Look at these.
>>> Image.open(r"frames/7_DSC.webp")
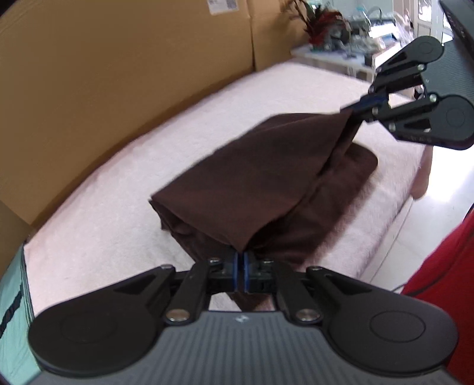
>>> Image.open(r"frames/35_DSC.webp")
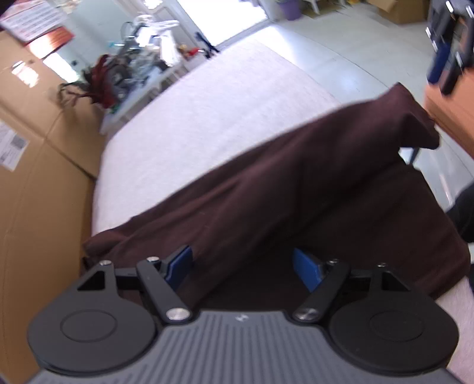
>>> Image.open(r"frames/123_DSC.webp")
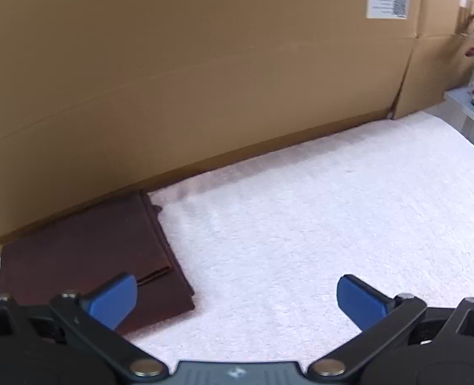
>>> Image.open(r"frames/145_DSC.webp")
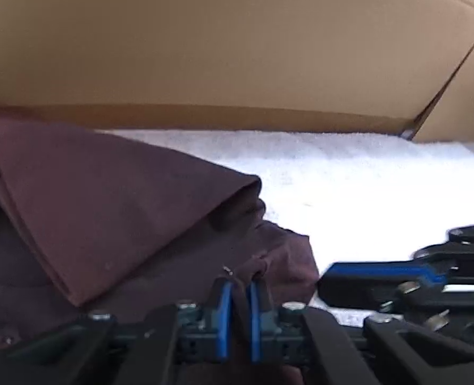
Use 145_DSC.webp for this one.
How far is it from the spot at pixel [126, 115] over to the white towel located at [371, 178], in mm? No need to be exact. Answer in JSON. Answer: {"value_mm": 198}
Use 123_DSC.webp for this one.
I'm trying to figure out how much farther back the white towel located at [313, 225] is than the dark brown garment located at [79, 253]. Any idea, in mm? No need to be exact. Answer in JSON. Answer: {"value_mm": 45}
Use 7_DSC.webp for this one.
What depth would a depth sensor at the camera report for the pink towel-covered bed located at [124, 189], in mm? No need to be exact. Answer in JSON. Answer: {"value_mm": 305}
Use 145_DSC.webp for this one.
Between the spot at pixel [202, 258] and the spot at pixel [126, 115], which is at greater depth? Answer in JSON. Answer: {"value": "spot at pixel [126, 115]"}
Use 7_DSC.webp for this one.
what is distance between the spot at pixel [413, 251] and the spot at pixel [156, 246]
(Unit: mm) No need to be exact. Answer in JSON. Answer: {"value_mm": 1073}
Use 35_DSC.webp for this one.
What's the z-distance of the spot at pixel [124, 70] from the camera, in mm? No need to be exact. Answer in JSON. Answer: {"value_mm": 488}
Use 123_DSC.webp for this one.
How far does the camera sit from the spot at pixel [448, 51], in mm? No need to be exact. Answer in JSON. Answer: {"value_mm": 406}
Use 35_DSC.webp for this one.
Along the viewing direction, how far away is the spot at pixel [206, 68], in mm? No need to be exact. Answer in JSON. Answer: {"value_mm": 360}
